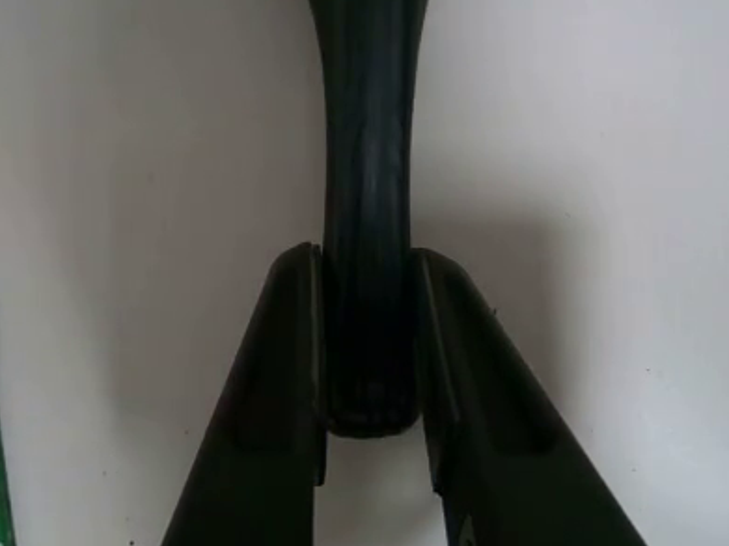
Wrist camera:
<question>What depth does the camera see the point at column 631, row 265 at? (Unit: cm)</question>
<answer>Approximately 15.1 centimeters</answer>
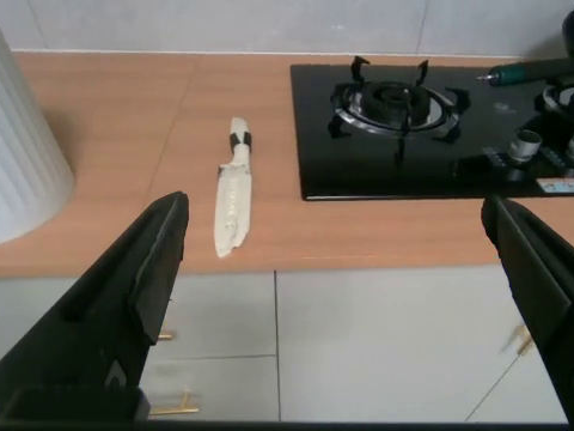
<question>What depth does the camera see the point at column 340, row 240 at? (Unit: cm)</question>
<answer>Approximately 44.1 centimeters</answer>
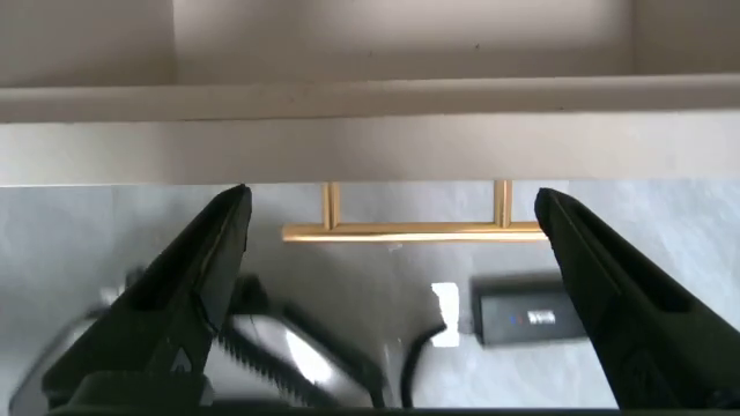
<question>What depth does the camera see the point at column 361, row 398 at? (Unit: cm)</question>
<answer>Approximately 41.8 centimeters</answer>
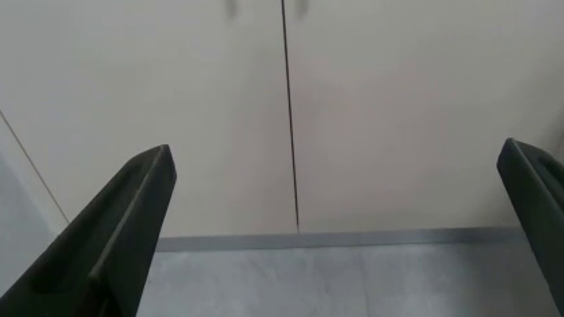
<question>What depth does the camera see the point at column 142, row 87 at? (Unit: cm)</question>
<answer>Approximately 61.6 centimeters</answer>
